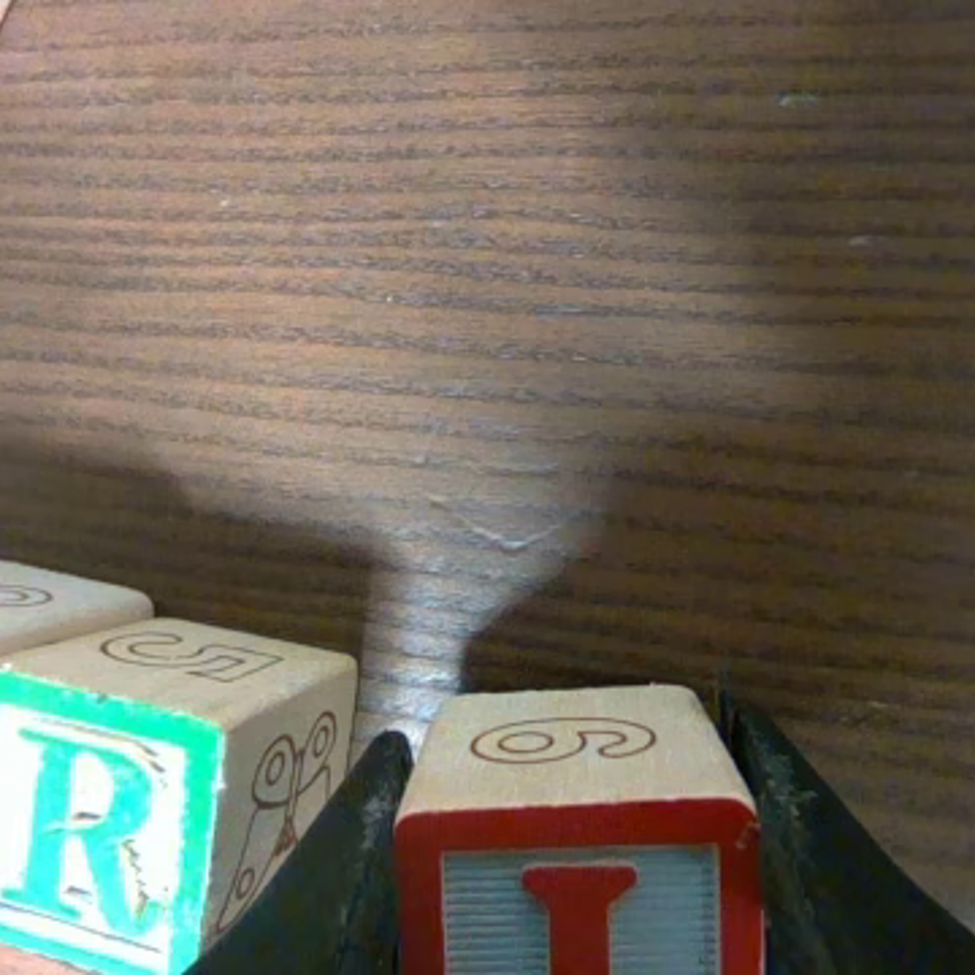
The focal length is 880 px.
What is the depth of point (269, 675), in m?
0.097
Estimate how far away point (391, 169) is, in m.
0.109
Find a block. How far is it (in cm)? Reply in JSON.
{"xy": [578, 811], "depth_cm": 7.2}
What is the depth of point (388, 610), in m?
0.110
